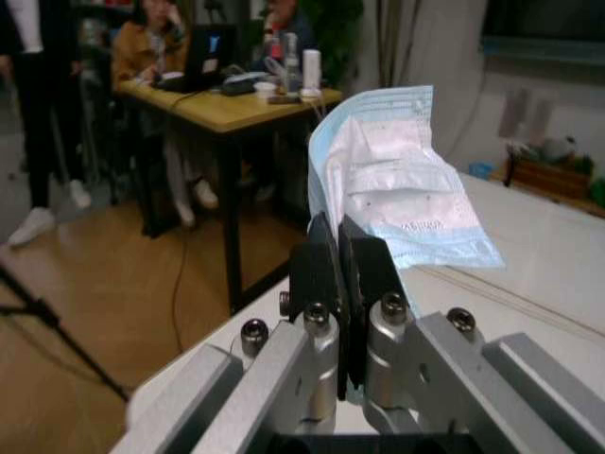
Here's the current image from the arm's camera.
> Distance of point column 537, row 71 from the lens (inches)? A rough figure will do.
71 in.
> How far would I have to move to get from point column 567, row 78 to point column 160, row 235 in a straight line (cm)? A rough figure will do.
255 cm.
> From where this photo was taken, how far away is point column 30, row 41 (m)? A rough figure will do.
1.89 m.
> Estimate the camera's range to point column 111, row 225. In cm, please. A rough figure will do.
210 cm.
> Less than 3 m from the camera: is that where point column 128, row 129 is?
Yes.
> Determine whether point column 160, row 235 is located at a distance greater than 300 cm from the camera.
No.
